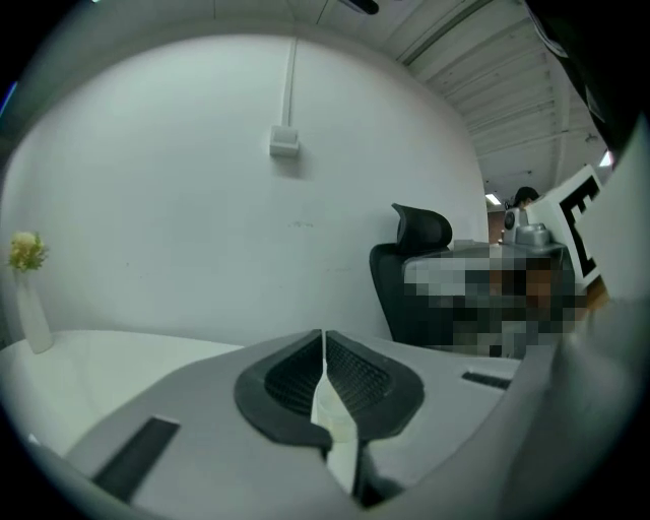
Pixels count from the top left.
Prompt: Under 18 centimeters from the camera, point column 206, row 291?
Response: no

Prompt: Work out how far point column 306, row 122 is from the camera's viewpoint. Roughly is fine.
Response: 0.47 meters

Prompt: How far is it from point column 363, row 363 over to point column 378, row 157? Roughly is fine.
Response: 0.72 meters

